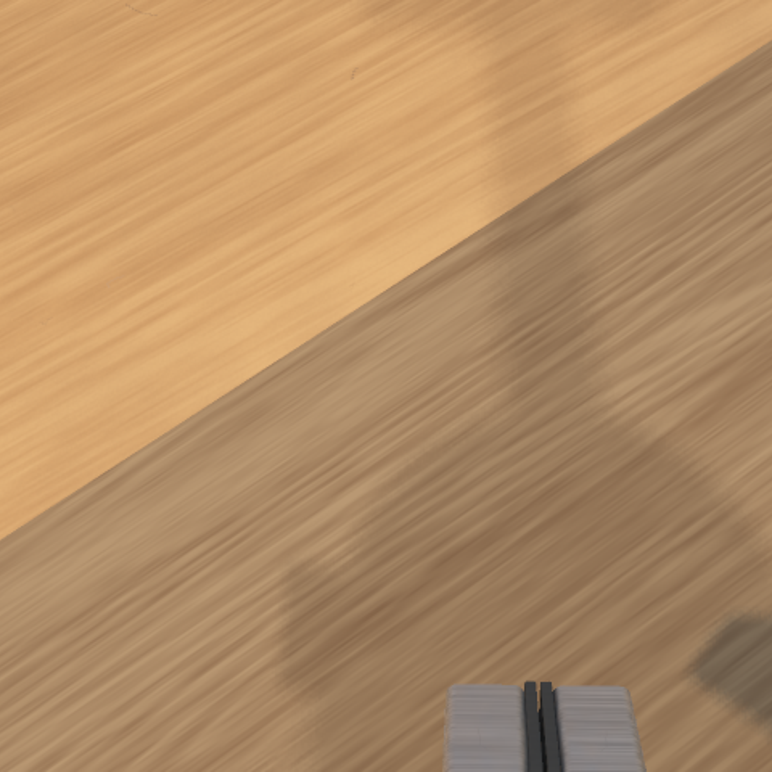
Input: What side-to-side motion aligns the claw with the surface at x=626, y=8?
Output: Right 3.2 cm
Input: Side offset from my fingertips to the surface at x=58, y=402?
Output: Left 11.3 cm
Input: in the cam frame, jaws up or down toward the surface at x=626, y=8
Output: Up
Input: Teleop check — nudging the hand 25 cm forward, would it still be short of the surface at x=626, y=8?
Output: Nope
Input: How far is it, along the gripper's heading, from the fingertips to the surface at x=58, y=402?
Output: 10.5 cm
